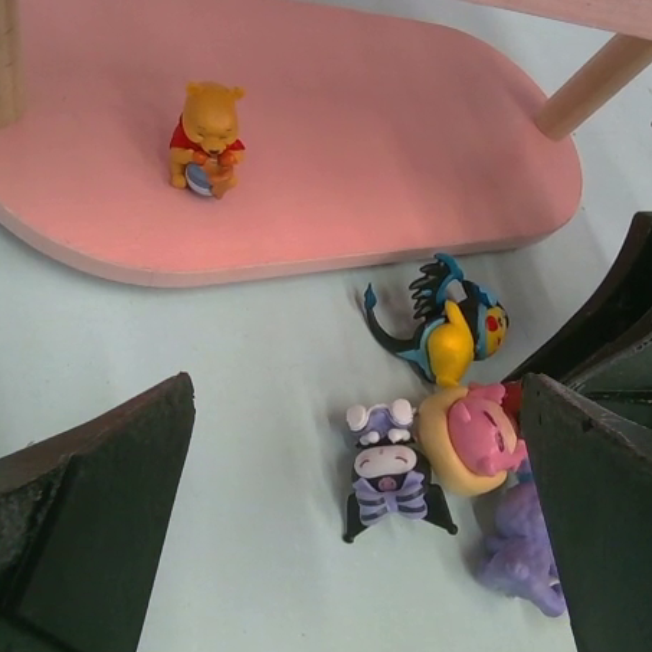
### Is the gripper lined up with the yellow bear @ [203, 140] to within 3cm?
Nope.

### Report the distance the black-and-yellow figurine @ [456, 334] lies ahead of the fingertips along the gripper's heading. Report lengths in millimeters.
99mm forward.

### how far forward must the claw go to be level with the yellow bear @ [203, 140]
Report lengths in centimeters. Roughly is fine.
13cm forward.

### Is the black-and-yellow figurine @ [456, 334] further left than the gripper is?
Nope.

